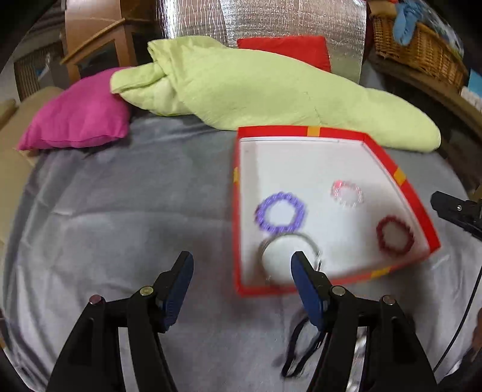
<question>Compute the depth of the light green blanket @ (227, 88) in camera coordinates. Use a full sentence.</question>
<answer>Measured from the camera, the light green blanket @ (227, 88) is 29.2 centimeters away.</answer>
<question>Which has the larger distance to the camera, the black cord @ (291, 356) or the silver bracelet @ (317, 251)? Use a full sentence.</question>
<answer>In this photo, of the black cord @ (291, 356) and the silver bracelet @ (317, 251), the more distant one is the silver bracelet.</answer>
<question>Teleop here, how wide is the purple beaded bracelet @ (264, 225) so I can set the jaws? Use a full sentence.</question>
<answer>The purple beaded bracelet @ (264, 225) has a width of 5.9 centimeters.</answer>
